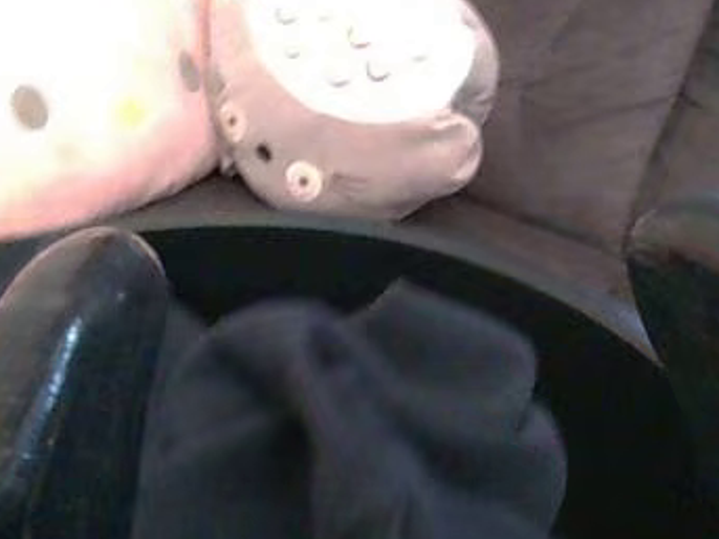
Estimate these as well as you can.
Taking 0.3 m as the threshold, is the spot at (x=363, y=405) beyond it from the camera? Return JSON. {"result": false}
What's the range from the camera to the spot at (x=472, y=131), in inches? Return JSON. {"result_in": 31.0}
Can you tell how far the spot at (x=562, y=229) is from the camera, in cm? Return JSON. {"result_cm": 93.9}
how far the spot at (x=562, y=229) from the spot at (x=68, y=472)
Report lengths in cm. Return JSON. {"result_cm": 90.8}
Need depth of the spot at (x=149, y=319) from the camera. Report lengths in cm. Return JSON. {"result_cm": 9.1}
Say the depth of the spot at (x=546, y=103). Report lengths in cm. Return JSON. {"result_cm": 92.7}
